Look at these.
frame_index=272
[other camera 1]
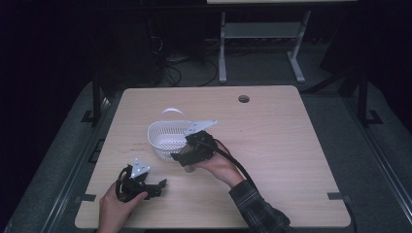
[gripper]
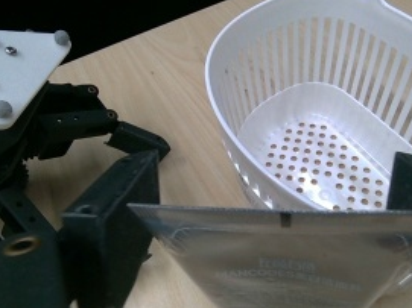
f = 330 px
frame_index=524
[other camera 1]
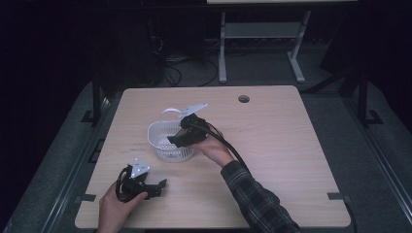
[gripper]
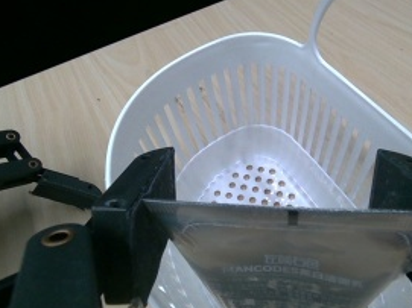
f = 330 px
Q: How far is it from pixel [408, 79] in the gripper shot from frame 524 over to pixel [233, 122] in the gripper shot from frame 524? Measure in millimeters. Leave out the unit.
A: 173
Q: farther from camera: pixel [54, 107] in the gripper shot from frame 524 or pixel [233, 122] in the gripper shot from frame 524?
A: pixel [54, 107] in the gripper shot from frame 524
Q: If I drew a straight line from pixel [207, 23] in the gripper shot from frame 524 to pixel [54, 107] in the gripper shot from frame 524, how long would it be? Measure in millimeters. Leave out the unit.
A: 176
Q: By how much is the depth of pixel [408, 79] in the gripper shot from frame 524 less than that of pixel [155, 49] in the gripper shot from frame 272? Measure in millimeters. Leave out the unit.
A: 83
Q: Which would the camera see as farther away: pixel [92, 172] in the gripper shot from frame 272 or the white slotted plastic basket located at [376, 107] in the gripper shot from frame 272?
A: pixel [92, 172] in the gripper shot from frame 272
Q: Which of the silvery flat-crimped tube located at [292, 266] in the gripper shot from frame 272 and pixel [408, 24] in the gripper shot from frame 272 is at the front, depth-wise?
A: silvery flat-crimped tube located at [292, 266] in the gripper shot from frame 272
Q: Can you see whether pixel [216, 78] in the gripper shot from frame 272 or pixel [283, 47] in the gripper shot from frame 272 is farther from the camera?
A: pixel [283, 47] in the gripper shot from frame 272
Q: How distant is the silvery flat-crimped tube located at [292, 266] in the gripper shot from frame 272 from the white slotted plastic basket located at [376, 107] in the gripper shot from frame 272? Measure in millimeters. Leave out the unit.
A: 182
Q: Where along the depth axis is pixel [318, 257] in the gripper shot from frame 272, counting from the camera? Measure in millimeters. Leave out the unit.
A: 58
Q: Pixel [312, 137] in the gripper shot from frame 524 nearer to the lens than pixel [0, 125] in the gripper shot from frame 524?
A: Yes
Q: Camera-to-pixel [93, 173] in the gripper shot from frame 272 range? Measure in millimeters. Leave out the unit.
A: 267
